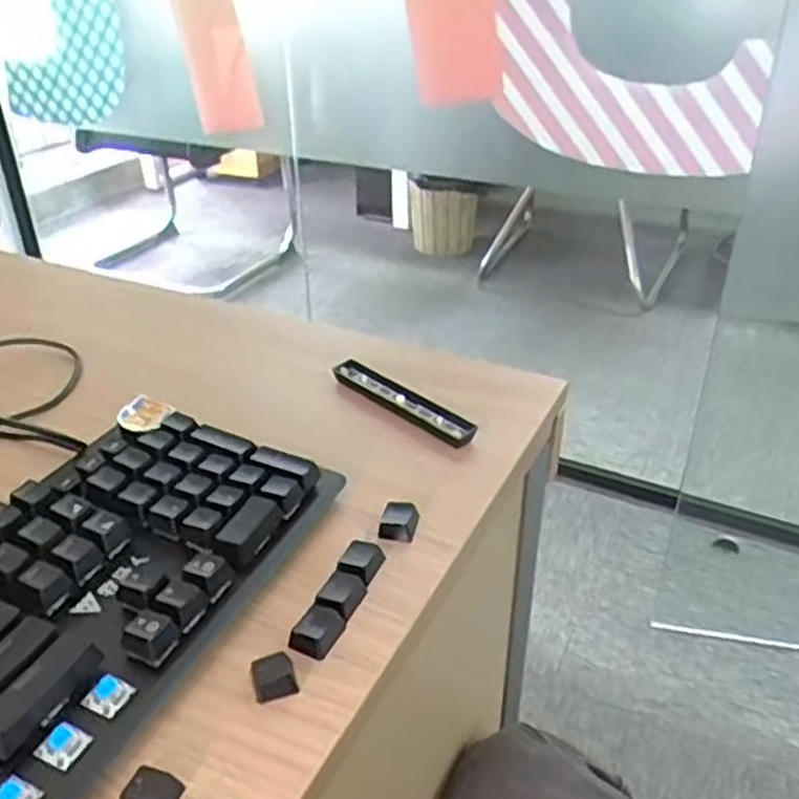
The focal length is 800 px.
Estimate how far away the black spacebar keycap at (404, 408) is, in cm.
51.8
